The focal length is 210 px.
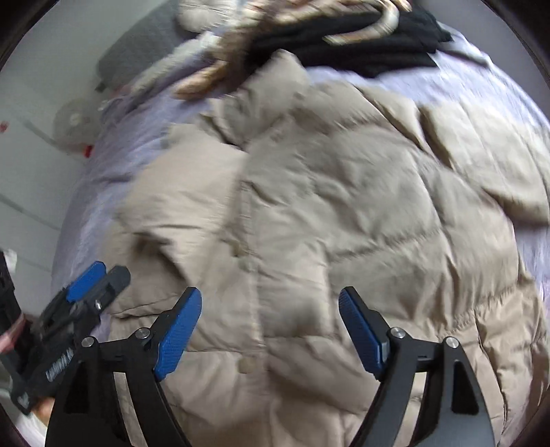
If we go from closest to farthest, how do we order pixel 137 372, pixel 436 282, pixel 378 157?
pixel 137 372
pixel 436 282
pixel 378 157

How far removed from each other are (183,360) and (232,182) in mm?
201

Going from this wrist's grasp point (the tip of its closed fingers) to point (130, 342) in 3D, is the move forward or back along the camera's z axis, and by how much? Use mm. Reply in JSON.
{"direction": "back", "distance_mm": 68}

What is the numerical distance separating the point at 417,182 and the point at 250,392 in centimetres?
22.5

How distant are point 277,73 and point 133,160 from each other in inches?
19.01

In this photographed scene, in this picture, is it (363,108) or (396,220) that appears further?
(363,108)

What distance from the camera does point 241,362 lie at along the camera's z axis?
0.158 m

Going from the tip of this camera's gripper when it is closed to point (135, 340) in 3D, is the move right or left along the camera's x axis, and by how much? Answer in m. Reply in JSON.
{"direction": "left", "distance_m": 0.054}

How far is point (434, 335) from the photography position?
104 mm

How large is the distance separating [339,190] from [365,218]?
0.113ft

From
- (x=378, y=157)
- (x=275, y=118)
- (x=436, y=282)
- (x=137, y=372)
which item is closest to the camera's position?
(x=137, y=372)

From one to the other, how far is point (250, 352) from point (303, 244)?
10.2 centimetres

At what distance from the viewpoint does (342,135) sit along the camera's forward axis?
18.5 cm

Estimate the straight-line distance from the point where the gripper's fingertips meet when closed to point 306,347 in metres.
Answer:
0.057

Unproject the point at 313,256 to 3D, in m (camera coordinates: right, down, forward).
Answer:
(0.035, 0.018, 0.168)

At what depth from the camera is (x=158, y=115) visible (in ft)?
1.792

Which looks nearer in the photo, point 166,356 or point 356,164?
point 166,356

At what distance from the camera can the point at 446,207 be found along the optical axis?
0.125m

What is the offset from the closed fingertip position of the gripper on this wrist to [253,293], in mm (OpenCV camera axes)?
(-15, 15, 50)

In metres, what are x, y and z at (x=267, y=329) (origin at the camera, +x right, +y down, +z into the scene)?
(-0.002, 0.077, 0.161)

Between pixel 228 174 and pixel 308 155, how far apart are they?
0.297ft

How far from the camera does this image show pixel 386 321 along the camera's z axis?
12.4cm

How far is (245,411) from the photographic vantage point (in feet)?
0.439

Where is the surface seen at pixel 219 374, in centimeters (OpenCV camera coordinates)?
(-4.6, 12.9, 16.1)

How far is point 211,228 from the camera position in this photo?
0.214 meters

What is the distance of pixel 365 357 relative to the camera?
0.068 meters

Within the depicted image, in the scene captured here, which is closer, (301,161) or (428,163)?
(428,163)
